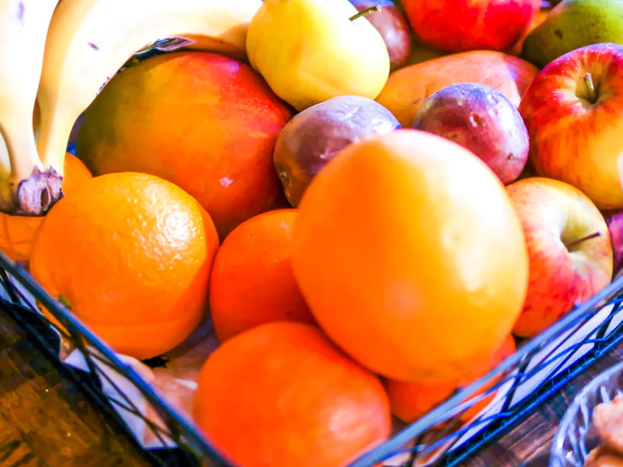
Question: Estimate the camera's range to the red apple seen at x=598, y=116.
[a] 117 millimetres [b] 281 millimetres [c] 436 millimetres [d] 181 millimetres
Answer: c

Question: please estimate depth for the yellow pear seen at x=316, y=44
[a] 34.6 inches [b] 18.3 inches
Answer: b

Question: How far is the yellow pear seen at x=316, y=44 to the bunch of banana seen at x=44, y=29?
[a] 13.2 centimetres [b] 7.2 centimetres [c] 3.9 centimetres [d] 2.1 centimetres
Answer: a

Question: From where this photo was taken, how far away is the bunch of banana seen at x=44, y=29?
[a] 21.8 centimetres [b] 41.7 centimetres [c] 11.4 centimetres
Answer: b

